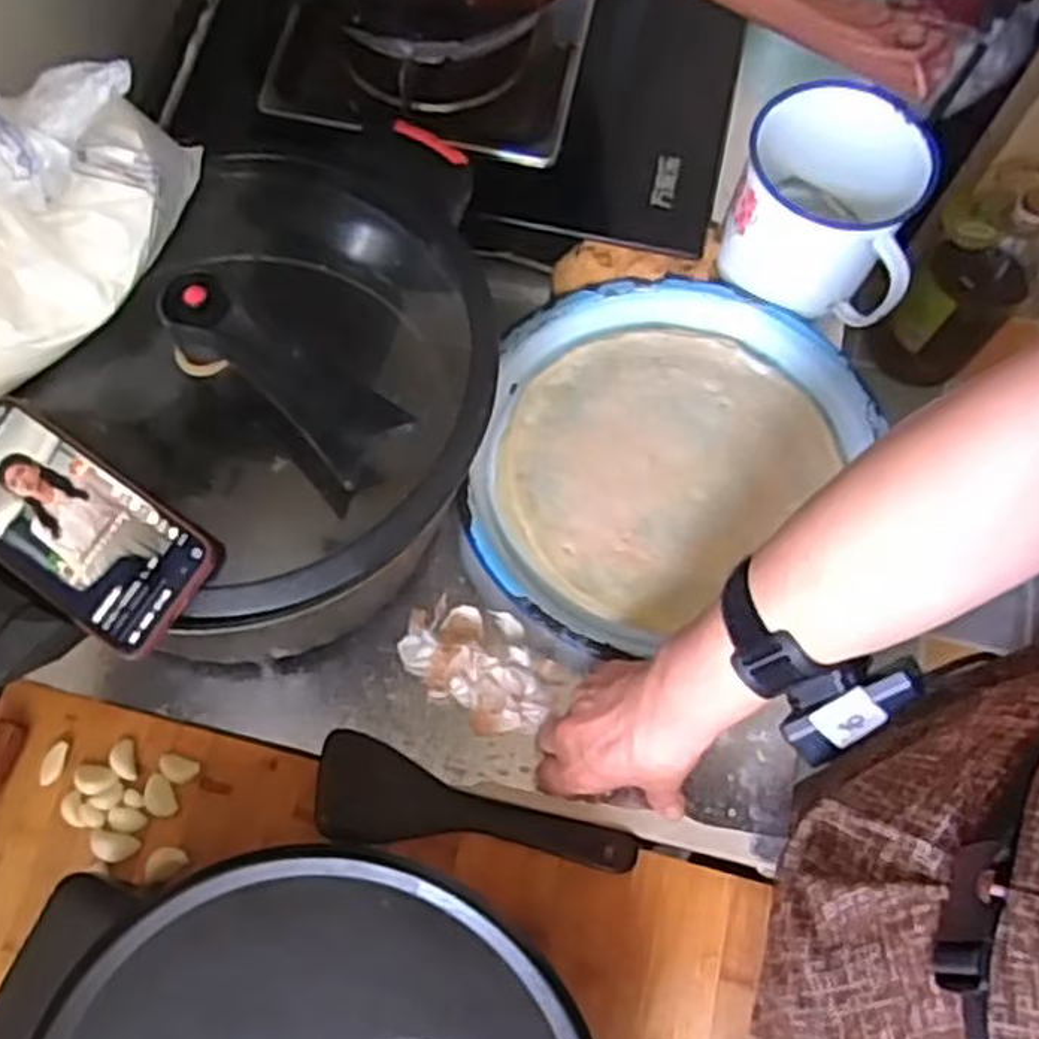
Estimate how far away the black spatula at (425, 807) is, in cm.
62.6
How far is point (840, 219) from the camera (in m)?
0.648
